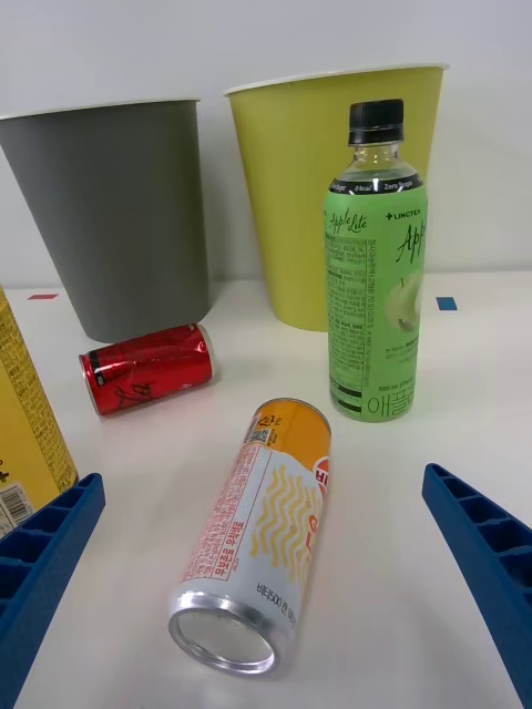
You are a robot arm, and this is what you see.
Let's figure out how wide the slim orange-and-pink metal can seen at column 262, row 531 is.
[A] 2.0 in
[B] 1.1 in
[A] 2.0 in
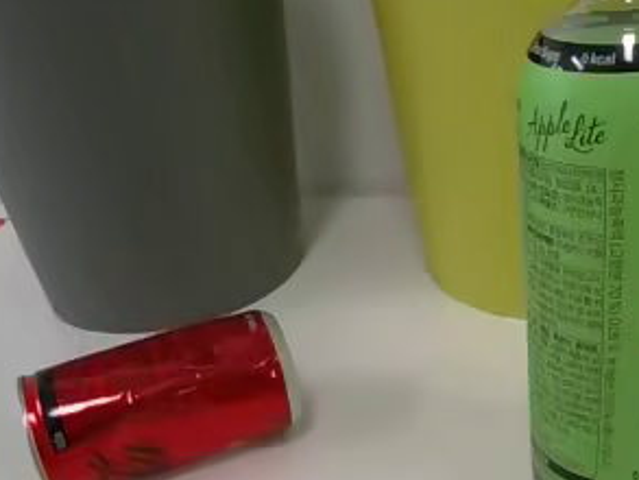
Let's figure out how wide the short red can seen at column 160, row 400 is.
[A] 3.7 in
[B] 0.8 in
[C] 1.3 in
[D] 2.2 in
[D] 2.2 in
